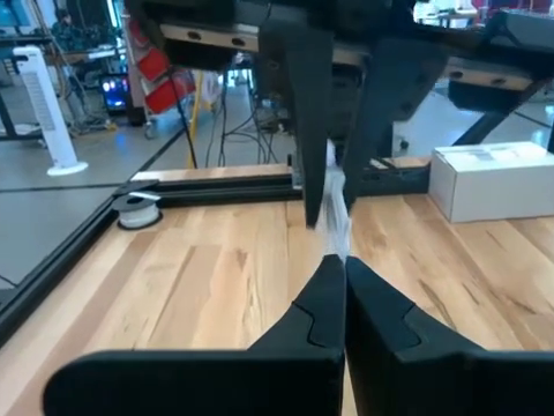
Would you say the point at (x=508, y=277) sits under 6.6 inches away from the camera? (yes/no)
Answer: no
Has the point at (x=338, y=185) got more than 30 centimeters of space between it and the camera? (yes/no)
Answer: no
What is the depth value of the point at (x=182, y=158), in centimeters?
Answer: around 329.7 centimeters
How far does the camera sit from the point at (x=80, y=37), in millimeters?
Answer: around 3980 millimeters
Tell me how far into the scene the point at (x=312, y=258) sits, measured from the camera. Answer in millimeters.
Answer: around 462 millimeters
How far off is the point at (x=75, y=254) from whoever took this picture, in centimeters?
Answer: around 50.5 centimeters
